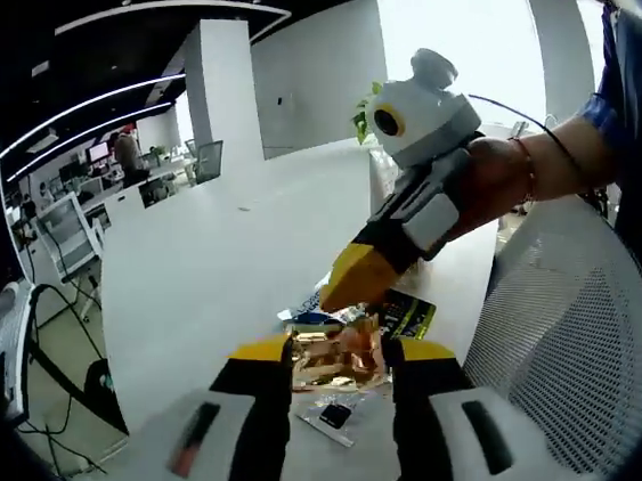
Checking the green-and-black packet near (x=406, y=316) against the crinkled gold foil packet near (x=334, y=359), the farther from the camera turns out to be the green-and-black packet.
Seen from the camera, the white table near (x=216, y=253) lies further off than the spot at (x=229, y=317) by about 15.4 cm.
The straight-line distance between the spot at (x=265, y=263) and the crinkled gold foil packet near (x=334, y=359) is 31.0 cm.
The spot at (x=265, y=263) is at a depth of 40.1 cm.
The distance from the camera to the spot at (x=363, y=284) comes out to 13.2 cm.
From where the picture was taken, the spot at (x=302, y=282) is about 34.7 cm away.
The range from the camera to the spot at (x=354, y=284) is 13.3 cm.
